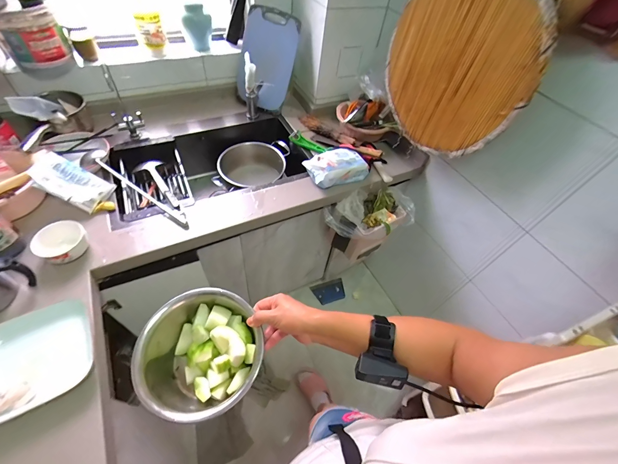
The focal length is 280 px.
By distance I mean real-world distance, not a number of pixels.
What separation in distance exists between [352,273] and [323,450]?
1341mm

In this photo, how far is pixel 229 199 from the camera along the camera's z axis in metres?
0.902

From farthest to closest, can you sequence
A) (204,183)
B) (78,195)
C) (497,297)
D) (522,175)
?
1. (204,183)
2. (497,297)
3. (522,175)
4. (78,195)

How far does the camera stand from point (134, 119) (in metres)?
0.959

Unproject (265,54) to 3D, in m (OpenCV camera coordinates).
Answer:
(-0.169, -0.685, 1.095)

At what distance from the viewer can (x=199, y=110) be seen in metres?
1.283

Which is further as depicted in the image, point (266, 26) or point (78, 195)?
point (266, 26)

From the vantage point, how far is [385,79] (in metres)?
0.966

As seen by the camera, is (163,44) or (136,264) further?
(163,44)

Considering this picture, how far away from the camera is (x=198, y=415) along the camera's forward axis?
403mm

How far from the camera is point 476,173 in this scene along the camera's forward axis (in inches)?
35.41

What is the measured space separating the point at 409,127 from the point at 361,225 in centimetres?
36.8

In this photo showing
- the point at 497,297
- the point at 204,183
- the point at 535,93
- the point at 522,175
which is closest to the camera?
the point at 535,93

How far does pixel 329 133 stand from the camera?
3.441 feet

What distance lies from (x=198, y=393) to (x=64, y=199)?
25.36 inches

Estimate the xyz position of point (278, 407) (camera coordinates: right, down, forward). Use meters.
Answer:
(-0.131, 0.752, 1.217)

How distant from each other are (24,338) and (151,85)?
978 millimetres

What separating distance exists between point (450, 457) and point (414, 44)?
0.947m

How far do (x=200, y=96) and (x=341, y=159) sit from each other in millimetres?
742

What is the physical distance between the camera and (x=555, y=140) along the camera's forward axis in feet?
2.380

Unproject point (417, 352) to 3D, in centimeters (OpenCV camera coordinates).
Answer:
(15.8, 17.6, 41.4)

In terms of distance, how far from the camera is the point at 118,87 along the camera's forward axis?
1094 mm

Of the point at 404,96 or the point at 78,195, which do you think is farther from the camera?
the point at 404,96
